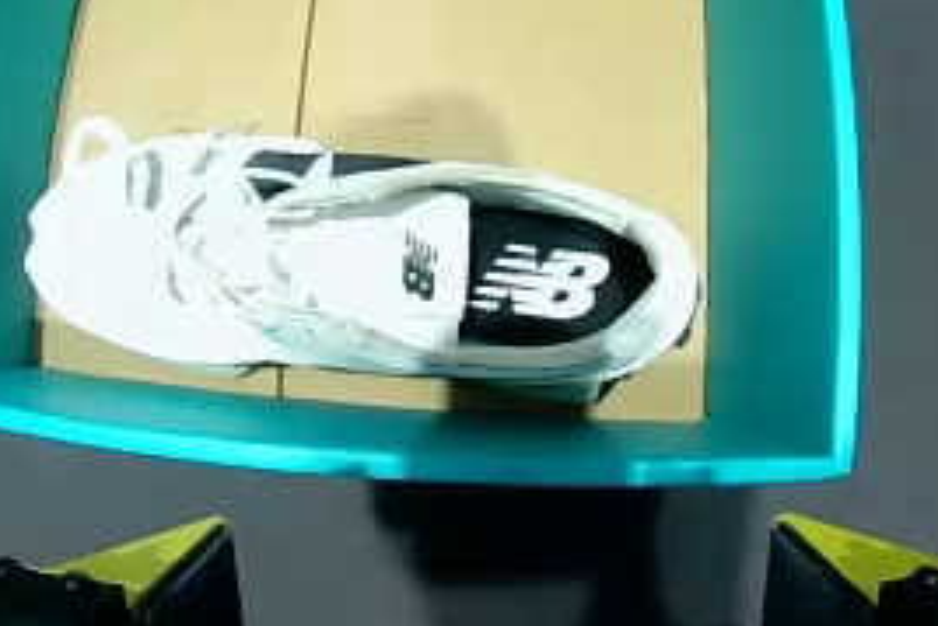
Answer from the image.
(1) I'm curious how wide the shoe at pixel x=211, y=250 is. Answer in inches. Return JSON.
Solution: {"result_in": 3}
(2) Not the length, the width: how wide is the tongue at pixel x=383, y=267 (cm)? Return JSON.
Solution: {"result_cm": 4}
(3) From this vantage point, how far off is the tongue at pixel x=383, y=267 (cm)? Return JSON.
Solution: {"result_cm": 26}
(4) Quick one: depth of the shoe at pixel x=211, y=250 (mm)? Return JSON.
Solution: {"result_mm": 272}
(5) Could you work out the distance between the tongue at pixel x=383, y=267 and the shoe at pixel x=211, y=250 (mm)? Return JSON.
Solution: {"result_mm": 71}
